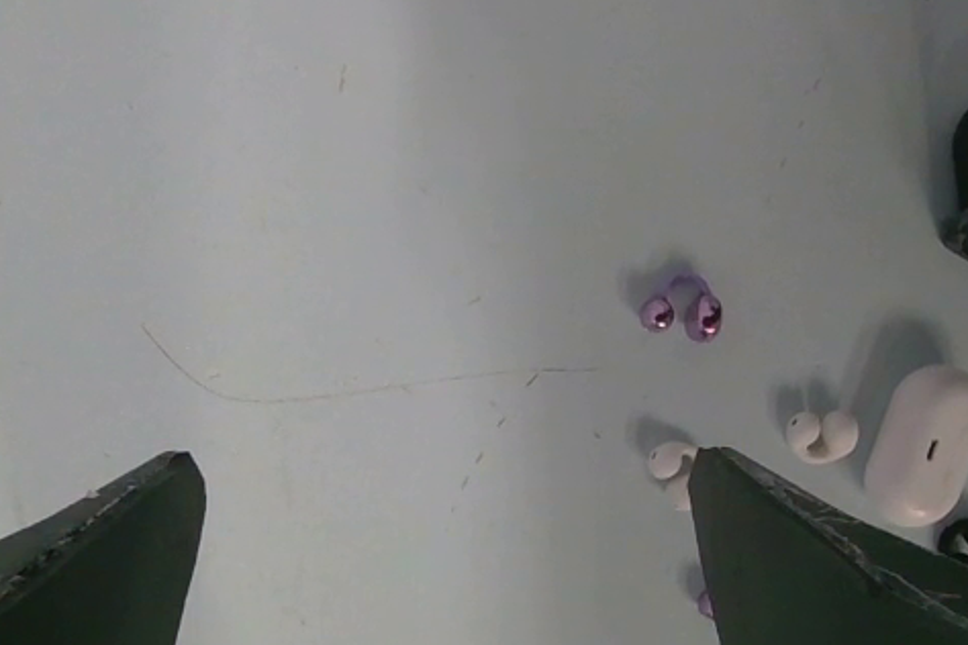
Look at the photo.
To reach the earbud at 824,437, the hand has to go right.
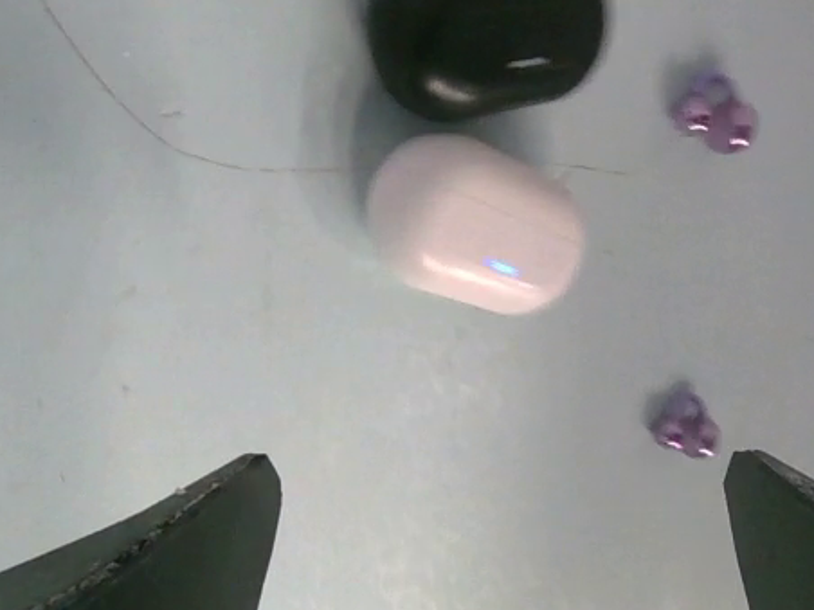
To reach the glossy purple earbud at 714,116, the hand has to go right.
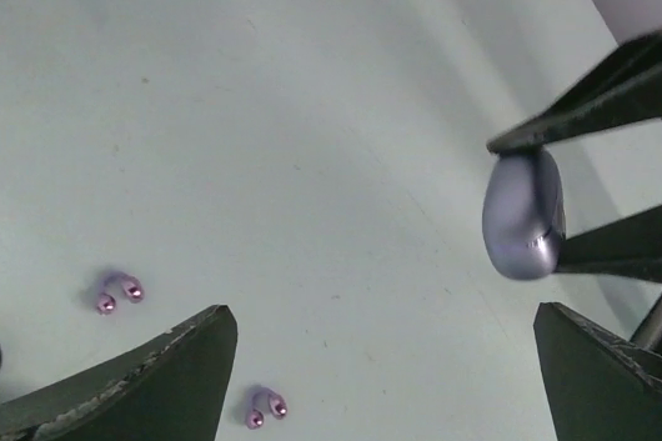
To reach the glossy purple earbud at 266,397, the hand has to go left.
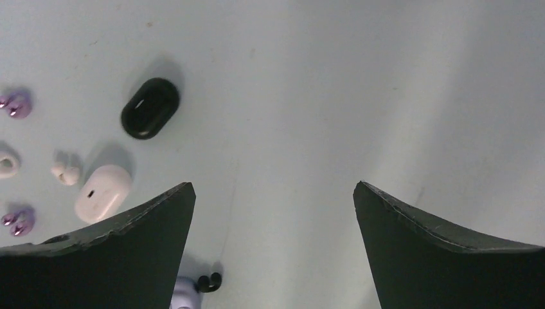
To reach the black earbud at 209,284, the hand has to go left.
